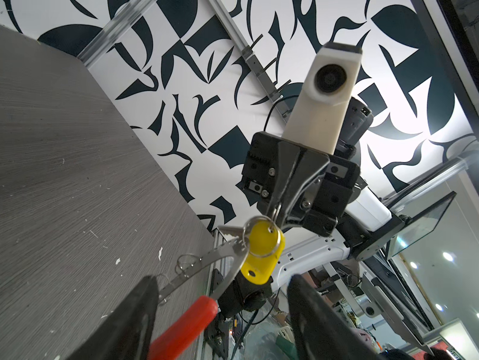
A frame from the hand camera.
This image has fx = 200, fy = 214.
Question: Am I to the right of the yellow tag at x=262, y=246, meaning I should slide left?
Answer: Nope

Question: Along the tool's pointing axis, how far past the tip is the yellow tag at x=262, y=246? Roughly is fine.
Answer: About 0.03 m

